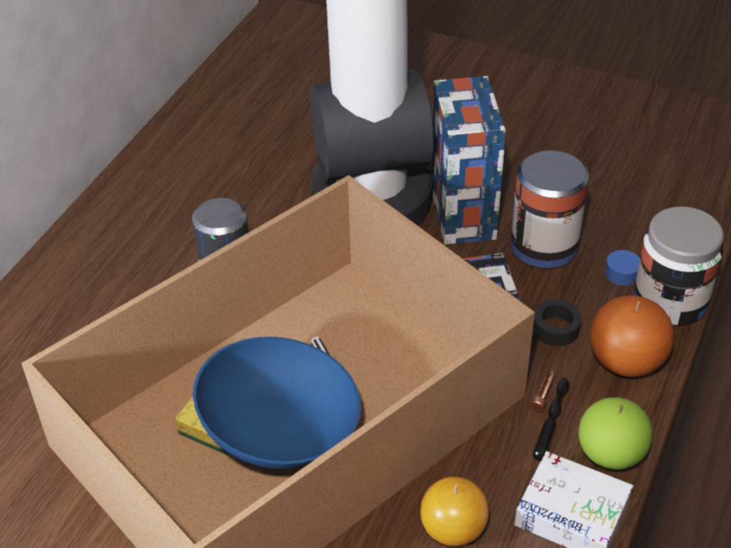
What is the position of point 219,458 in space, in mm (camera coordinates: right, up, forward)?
(-137, -173, 1130)

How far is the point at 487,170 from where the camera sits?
1266 millimetres

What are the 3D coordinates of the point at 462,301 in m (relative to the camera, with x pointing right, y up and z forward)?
(0.095, -0.027, 1.172)

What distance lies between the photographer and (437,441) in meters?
1.10

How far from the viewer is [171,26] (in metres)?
1.53

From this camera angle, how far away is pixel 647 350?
1.15m

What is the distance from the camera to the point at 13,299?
128.7 cm

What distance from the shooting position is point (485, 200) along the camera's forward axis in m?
1.30

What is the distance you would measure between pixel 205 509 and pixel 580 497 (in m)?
0.34

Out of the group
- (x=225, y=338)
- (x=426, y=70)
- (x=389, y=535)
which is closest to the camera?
(x=389, y=535)

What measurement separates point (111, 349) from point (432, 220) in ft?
1.36

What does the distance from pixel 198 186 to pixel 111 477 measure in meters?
0.49

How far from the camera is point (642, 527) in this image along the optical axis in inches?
79.15

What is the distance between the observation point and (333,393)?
3.758 ft

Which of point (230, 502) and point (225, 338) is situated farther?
point (225, 338)

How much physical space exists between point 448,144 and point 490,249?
0.495ft

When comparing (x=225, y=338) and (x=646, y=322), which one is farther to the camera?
(x=225, y=338)
